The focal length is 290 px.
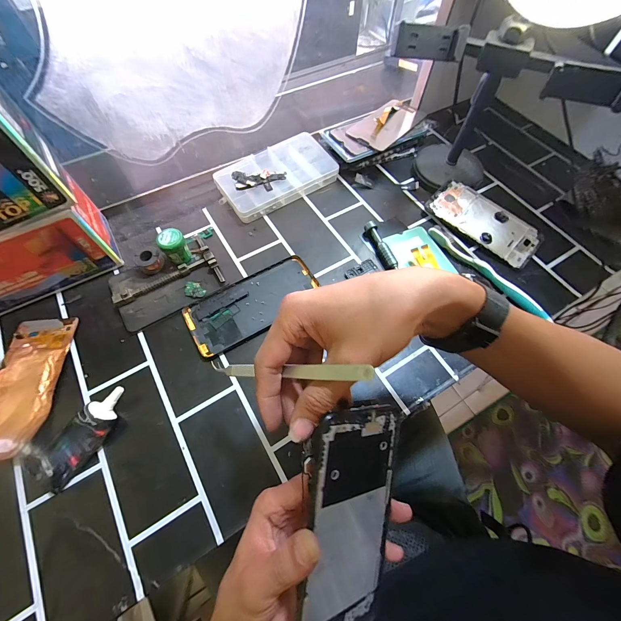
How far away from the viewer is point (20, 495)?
26.8cm

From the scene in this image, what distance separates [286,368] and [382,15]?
6.006 feet

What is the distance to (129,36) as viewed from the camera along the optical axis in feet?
1.002

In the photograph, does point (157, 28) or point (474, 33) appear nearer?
point (157, 28)

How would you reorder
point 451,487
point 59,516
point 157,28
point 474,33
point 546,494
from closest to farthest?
point 59,516 → point 157,28 → point 474,33 → point 451,487 → point 546,494

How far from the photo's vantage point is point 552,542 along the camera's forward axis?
894mm

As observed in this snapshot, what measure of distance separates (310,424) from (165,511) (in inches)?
7.55

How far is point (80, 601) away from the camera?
23.4cm

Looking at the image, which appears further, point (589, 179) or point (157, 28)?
point (589, 179)

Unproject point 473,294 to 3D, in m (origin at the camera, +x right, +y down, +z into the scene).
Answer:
(0.099, -0.010, 0.178)

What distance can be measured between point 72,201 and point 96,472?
270mm

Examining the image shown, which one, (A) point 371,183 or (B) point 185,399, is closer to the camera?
(B) point 185,399

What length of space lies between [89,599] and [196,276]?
1.017 feet

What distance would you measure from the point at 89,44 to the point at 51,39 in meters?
0.031

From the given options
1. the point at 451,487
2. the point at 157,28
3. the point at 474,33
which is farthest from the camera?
the point at 451,487

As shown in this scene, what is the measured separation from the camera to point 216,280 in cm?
36.8

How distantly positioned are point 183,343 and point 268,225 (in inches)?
7.90

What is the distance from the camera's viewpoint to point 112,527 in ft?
0.848

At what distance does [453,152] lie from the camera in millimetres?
443

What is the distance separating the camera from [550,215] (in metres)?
0.430

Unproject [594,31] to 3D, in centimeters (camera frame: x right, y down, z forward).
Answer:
(28.3, -27.8, 29.1)

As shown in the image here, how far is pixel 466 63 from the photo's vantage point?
16.90 inches

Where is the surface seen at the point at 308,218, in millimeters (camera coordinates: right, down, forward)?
(-3, -135, 428)
